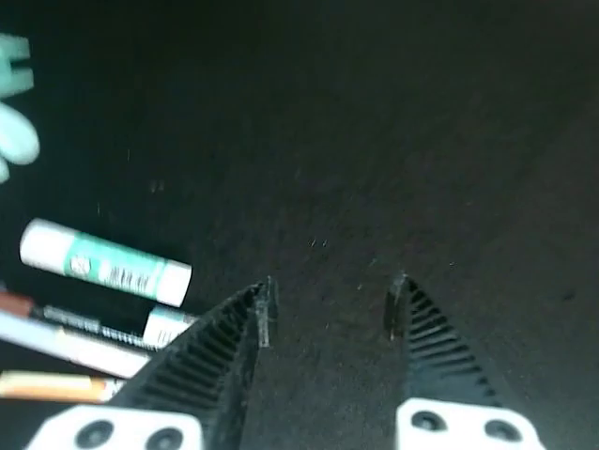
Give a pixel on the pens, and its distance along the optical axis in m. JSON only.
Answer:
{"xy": [65, 341], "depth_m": 0.234}

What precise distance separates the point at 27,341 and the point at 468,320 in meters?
0.255

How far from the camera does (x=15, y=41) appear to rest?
20.9 cm

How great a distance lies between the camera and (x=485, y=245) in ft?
0.851

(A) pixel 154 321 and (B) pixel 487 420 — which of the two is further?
(A) pixel 154 321

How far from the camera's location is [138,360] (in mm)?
235

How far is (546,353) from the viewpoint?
27.4 cm

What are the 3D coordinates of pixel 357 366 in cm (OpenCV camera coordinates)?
(3.5, 8.7, 25.9)

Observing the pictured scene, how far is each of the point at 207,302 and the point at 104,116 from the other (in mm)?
113

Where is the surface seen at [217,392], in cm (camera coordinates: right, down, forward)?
(-1.7, 3.4, 8.8)

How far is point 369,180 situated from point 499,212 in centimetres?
8.5

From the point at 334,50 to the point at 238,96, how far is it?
59mm

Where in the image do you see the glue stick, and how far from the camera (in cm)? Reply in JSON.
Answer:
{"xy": [105, 262], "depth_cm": 22.9}

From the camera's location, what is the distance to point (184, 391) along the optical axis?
87 millimetres

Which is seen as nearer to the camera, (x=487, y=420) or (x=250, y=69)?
(x=487, y=420)

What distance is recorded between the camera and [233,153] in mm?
234

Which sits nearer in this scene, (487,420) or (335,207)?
(487,420)

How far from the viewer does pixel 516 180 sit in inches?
10.13

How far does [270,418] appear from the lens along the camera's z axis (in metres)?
0.260
